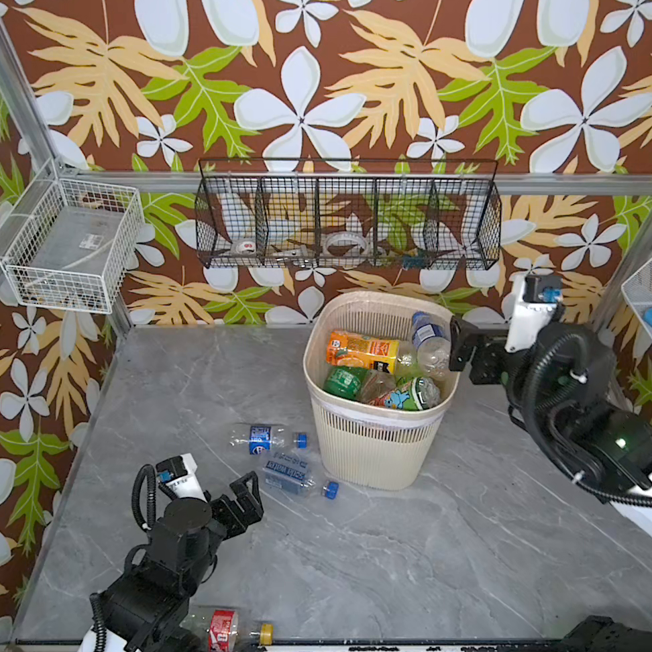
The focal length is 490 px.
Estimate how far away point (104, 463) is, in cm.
99.7
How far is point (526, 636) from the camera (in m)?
0.802
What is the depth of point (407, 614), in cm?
82.1
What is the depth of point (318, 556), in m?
0.878
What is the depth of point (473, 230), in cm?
100.6
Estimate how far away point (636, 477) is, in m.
0.448
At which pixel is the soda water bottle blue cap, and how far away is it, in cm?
(288, 472), 92.0 cm
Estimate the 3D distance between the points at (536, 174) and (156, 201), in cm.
75.2
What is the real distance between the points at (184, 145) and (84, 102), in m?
0.173
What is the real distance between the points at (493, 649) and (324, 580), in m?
0.291
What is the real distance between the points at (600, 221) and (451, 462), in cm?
59.3
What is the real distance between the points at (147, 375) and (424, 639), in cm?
79.8
